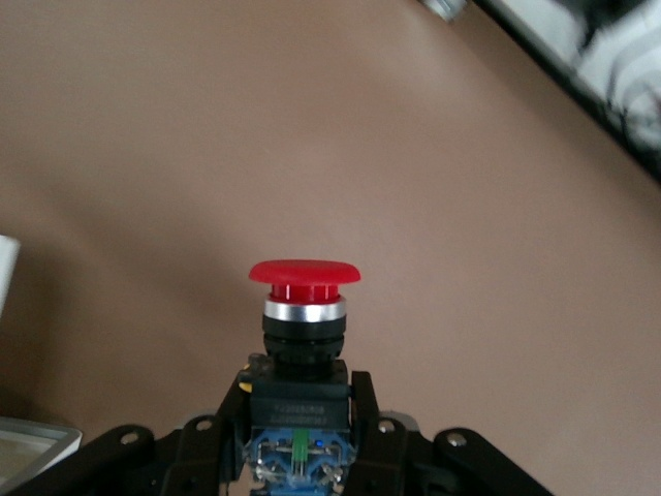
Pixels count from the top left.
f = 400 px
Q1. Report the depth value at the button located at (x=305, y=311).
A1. 13.5 cm

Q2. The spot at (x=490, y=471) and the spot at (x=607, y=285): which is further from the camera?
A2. the spot at (x=607, y=285)

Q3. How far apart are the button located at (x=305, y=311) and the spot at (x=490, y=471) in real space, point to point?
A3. 7.0 cm

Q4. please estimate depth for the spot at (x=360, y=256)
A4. 41.8 cm

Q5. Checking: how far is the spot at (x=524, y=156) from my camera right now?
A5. 43.4 cm

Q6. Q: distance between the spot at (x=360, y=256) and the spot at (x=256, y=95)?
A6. 19.8 cm

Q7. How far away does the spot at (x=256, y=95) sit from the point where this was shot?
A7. 41.0 cm

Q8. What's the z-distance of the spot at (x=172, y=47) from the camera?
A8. 40.3 cm

